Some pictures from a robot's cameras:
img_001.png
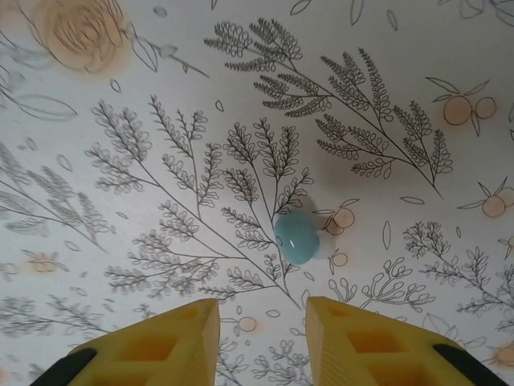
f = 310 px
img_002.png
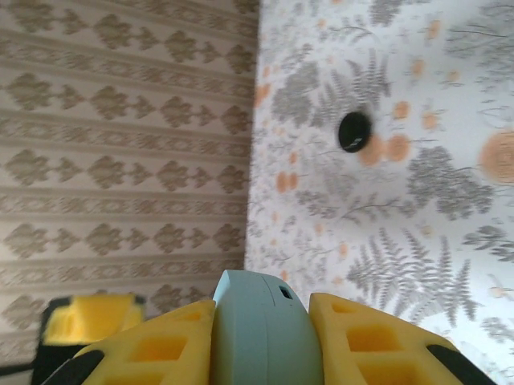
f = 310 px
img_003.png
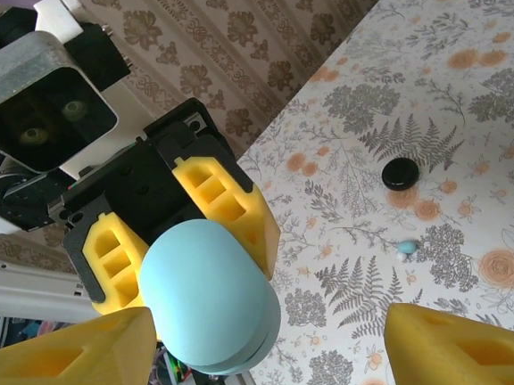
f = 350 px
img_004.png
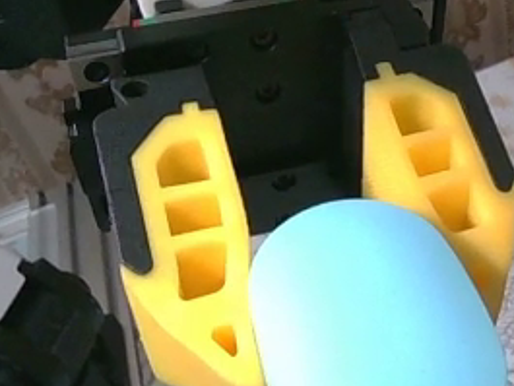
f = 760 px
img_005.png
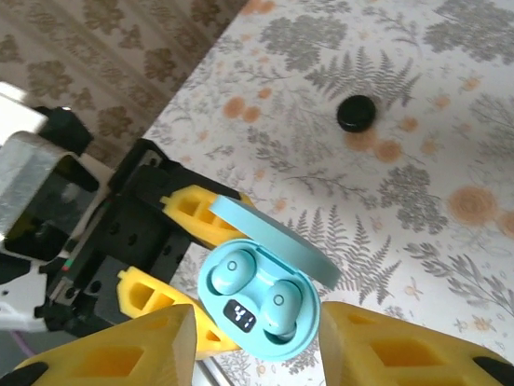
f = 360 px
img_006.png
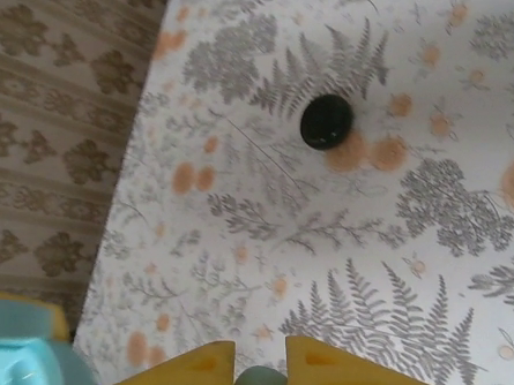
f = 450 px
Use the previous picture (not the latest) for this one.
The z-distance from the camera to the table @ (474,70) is 16 inches.
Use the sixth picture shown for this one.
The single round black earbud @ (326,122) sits 15 inches from the camera.
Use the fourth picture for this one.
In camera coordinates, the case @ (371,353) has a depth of 5 inches.
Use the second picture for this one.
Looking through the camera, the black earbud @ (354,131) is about 14 inches away.
